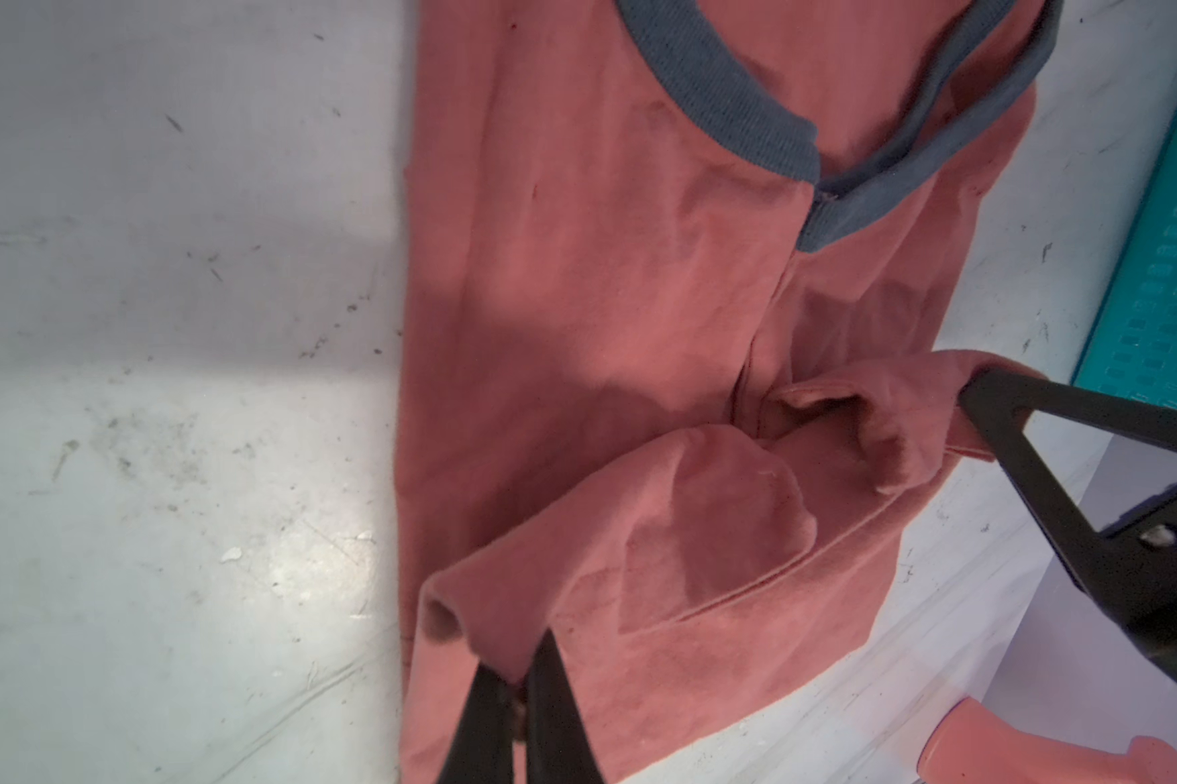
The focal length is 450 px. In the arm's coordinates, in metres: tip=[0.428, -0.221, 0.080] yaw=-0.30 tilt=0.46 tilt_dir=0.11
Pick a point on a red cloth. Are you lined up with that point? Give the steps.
Red cloth: at (684, 431)
Spot straight below the gripper: (461, 529)
Error right in the picture ≈ 0.076 m
Error up in the picture ≈ 0.021 m
Picture right, in the arm's axes = (cos(yaw), sin(yaw)) = (cos(-0.30), sin(-0.30)) = (0.955, -0.296)
Picture up, in the arm's axes = (-sin(yaw), cos(yaw)) = (0.296, 0.955)
Move = error right × picture right + error up × picture up = 0.076 × (0.955, -0.296) + 0.021 × (0.296, 0.955) = (0.079, -0.002) m
New position = tip + move = (0.428, -0.221) + (0.079, -0.002) = (0.507, -0.223) m
Length of the move = √(0.079² + (-0.002)²) = 0.079 m
Lined up (within 0.02 m)? 0.079 ≥ 0.02, so no
